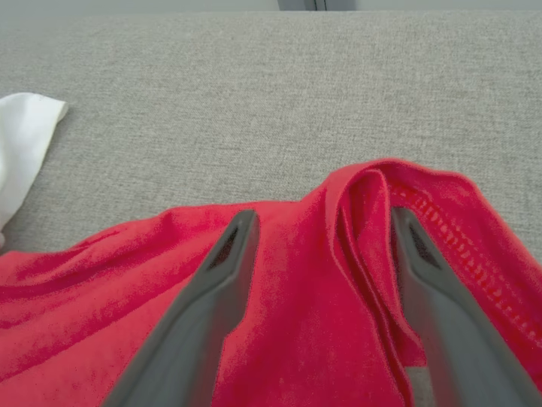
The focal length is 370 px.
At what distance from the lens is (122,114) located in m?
0.22

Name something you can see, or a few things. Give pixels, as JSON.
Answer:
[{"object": "red hem", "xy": [368, 221]}]

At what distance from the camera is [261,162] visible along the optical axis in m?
0.18

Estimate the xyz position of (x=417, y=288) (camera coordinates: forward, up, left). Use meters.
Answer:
(0.080, -0.019, -0.033)

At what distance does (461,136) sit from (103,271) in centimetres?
16.8

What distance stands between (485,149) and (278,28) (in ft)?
0.48

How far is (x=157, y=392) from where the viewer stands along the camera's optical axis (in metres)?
0.06

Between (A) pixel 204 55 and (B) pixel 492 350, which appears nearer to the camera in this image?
(B) pixel 492 350

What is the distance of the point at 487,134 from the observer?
0.16 meters

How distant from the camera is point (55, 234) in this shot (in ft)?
0.61

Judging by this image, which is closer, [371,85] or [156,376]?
[156,376]

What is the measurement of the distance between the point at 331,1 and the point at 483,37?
365 mm

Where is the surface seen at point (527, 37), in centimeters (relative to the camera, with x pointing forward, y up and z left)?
(18.3, 9.0, -13.9)

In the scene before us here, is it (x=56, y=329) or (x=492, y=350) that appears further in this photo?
(x=56, y=329)

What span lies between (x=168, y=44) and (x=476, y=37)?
18.8 cm

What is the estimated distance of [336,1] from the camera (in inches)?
19.58

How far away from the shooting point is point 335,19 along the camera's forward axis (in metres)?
0.22

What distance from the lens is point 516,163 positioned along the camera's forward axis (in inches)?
5.87
